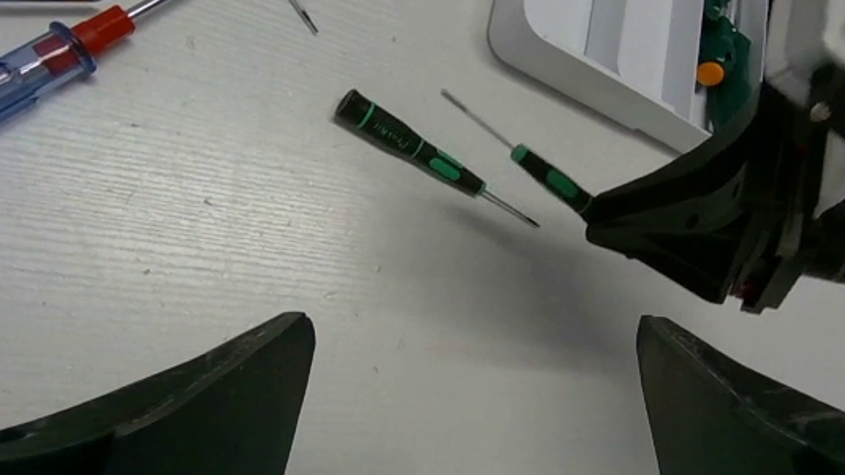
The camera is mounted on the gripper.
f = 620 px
Going left to right through the image, is the stubby screwdriver at column 377, row 125 the first of the stubby screwdriver at column 377, row 125 and the blue-and-red screwdriver at column 60, row 56 you would count?
A: yes B: no
B
With x counting up from the image's left edge, would assigning the blue-and-red screwdriver at column 60, row 56's x to the green screwdriver at column 546, row 174 by mistake give an x that is too large or too small?
A: too small B: too large
A
Going sideways from the left border of the picture to the green screwdriver at column 546, row 174, would the path cross the stubby screwdriver at column 377, row 125's horizontal position?
A: yes B: no
A
